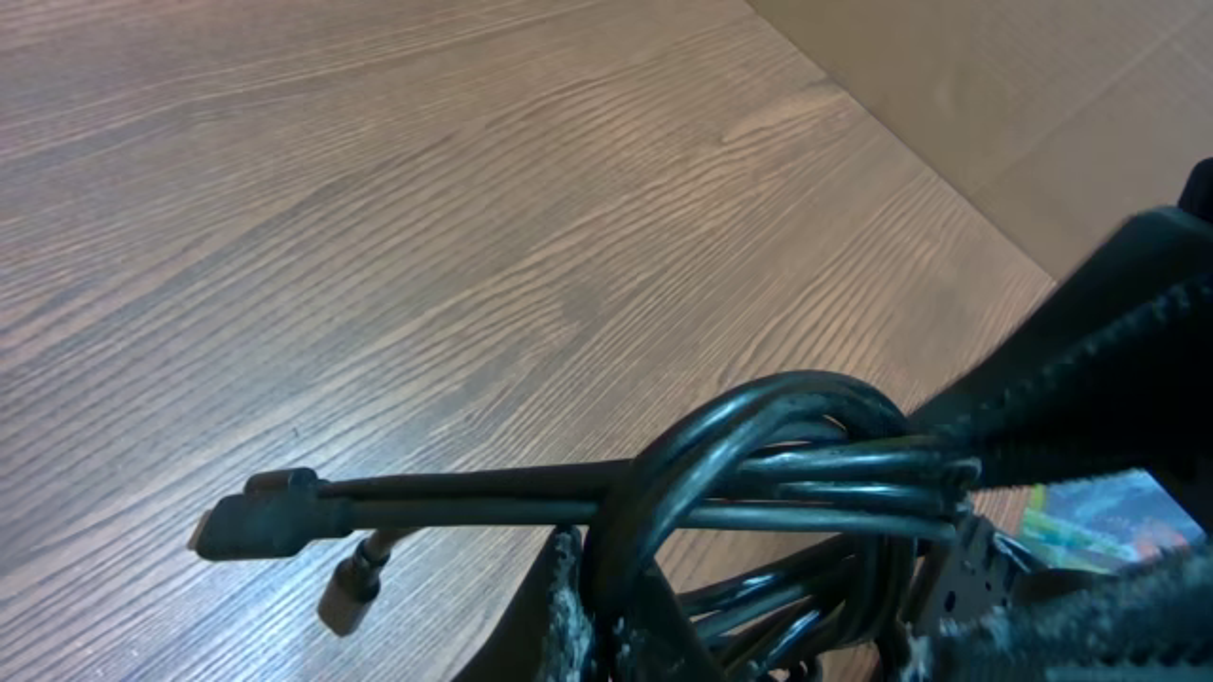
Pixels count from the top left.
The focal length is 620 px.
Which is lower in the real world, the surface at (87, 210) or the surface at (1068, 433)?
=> the surface at (87, 210)
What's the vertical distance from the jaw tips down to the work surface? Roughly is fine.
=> 0.27 m
